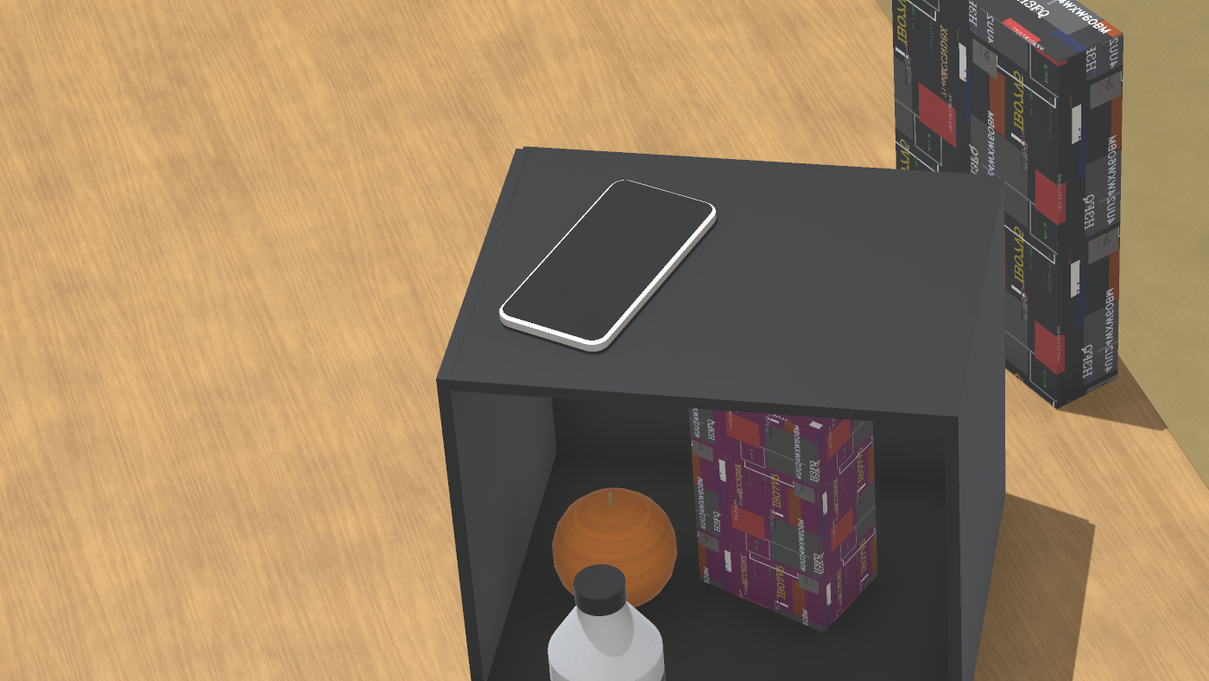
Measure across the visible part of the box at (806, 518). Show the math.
Physical size ~ 11.1 cm
Edge pixels: (696, 522), (875, 516)
Size in the image = sqrt((875 - 696)**2 + (522 - 516)**2) = 179 px
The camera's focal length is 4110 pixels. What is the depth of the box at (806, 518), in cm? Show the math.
Distance from the camera = focal length * physical size / size in the image = 4110 * 11.1 / 179 = 254.9 cm
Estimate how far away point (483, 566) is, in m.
2.50
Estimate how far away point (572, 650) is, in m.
2.37
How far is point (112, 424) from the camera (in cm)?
276.2
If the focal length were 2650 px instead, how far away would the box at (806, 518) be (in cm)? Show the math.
Distance from the camera = focal length * physical size / size in the image = 2650 * 11.1 / 179 = 164.3 cm
